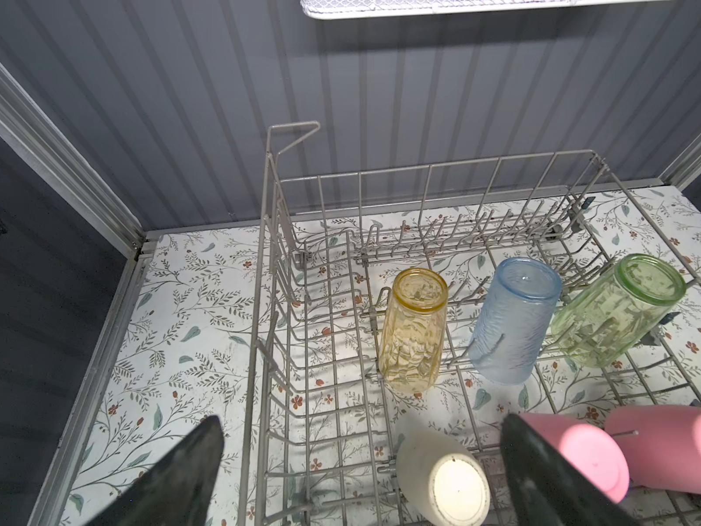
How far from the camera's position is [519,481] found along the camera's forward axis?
0.082 m

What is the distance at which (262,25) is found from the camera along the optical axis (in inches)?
15.36

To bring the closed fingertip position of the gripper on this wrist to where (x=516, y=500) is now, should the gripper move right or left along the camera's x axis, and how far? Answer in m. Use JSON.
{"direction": "right", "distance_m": 0.045}

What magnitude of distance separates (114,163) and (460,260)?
63.9 cm

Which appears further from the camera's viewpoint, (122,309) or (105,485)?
(122,309)

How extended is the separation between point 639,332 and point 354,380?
35.1 cm

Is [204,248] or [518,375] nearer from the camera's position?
[518,375]

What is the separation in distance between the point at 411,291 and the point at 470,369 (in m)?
0.205

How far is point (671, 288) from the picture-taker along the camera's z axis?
29.3 cm

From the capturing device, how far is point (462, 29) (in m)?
0.406

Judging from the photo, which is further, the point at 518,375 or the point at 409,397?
the point at 409,397

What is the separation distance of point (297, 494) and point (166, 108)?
545mm

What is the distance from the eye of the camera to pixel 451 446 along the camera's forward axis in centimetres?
27.0

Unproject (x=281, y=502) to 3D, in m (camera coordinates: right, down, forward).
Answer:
(-0.082, 0.272, 0.361)

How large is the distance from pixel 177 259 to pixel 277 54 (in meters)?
0.386

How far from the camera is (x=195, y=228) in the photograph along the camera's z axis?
61.9 cm

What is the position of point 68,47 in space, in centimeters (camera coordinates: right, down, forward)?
(-36.7, -26.3, 39.6)

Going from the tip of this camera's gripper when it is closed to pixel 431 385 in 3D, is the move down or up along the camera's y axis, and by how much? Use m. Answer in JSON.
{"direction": "down", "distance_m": 0.101}

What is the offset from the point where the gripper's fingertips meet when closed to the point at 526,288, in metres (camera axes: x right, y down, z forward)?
(0.184, -0.025, 0.211)

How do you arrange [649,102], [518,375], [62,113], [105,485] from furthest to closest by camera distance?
1. [649,102]
2. [62,113]
3. [105,485]
4. [518,375]

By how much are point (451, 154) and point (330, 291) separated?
1.113 ft

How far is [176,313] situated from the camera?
513 mm

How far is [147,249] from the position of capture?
61.4cm

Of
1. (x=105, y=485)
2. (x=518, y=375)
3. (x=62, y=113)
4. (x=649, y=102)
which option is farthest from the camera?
(x=649, y=102)

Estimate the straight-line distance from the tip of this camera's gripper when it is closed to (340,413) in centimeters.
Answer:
35.1

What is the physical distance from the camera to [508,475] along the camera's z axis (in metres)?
0.088

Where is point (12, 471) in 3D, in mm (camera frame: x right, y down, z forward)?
(-438, 254, 398)
